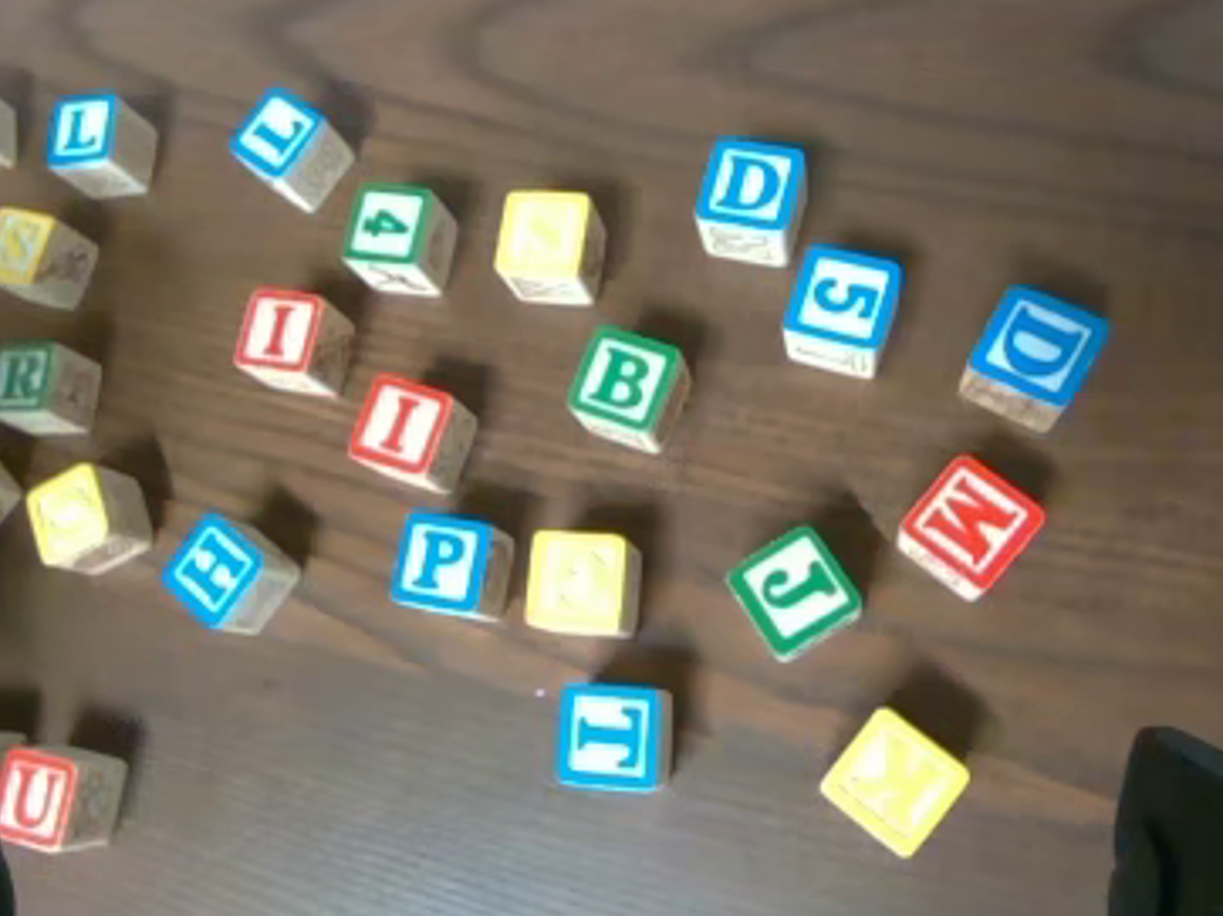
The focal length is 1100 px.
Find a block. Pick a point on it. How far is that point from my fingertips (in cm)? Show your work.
Where the fingertips would meet: at (521, 858), depth ≈ 9.5 cm
Block: at (1032, 356), depth ≈ 32.1 cm
Forward = object depth − fingertip depth = 32.1 − 9.5 = 22.6 cm
Right of the fingertips ≈ 15.0 cm
Down from the fingertips ≈ -6.4 cm
Total distance = √(forward² + right² + down²) = √(22.6² + 15.0² + (-6.4)²) = 27.9 cm
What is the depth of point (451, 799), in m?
0.37
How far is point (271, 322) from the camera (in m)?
0.40
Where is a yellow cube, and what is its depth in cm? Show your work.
Position in the image: (896, 782)
Opposite edges: (848, 746), (941, 818)
Apparent size = √((941 − 848)² + (818 − 746)²) = 118 px
Actual size ≈ 3.1 cm
Depth = focal length × actual size ÷ apparent size = 1100 × 3.1 ÷ 118 = 28.9 cm
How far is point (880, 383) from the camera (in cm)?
36.3
